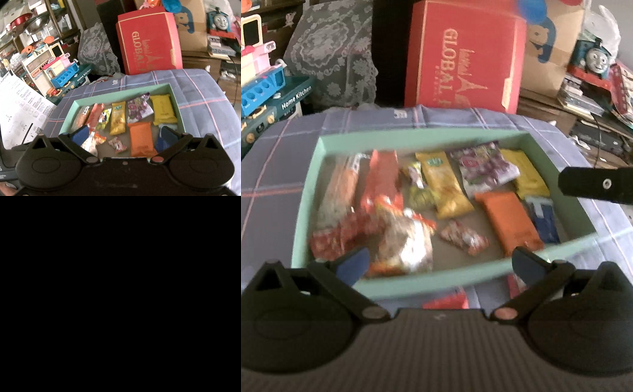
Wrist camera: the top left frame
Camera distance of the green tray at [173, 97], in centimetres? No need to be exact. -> It's about 31cm away.
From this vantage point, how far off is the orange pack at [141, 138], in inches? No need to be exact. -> 11in, roughly.
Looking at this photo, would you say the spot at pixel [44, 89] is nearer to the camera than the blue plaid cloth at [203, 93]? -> nope
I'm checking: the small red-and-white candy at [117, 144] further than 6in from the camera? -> yep
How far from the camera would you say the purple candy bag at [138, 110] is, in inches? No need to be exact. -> Looks like 13in.
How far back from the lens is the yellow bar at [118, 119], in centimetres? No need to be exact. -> Somewhere near 35cm.
